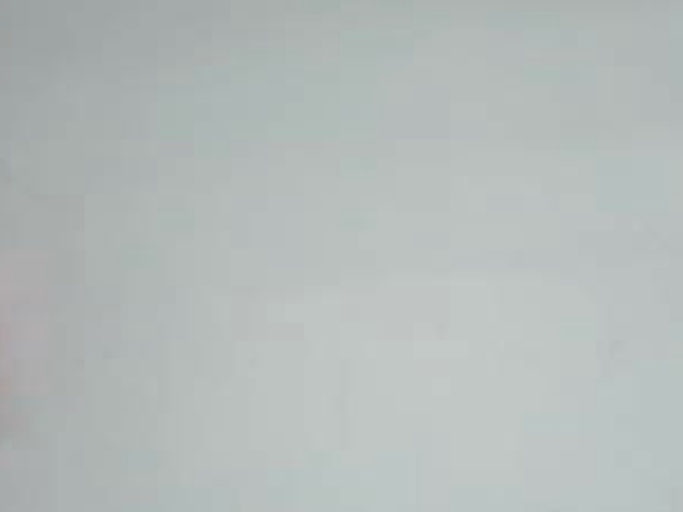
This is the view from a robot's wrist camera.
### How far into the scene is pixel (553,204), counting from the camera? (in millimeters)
approximately 343mm

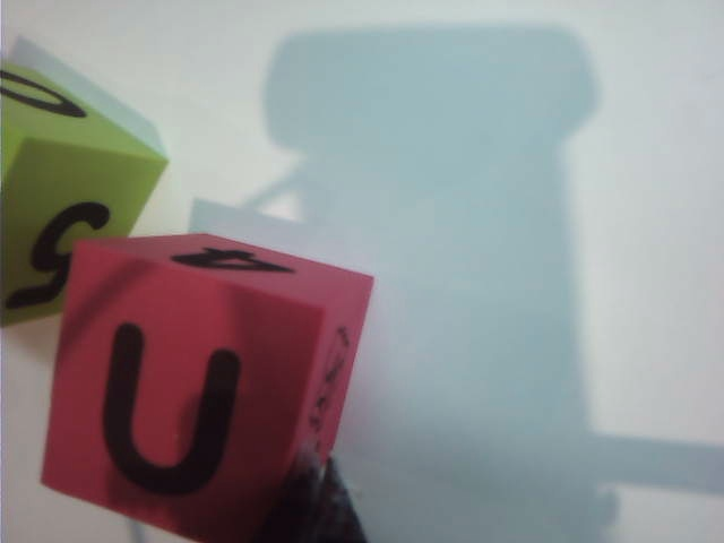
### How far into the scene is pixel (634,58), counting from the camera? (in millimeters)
approximately 123mm

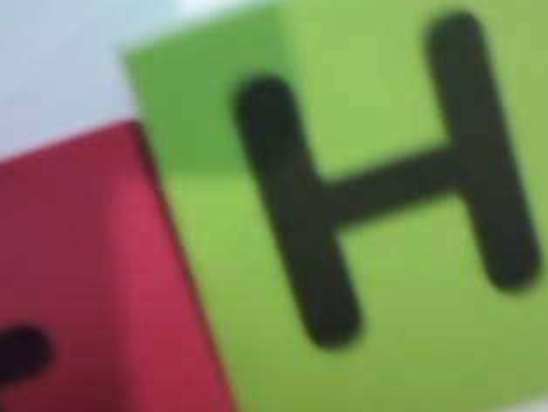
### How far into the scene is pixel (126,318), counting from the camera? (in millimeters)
approximately 85mm

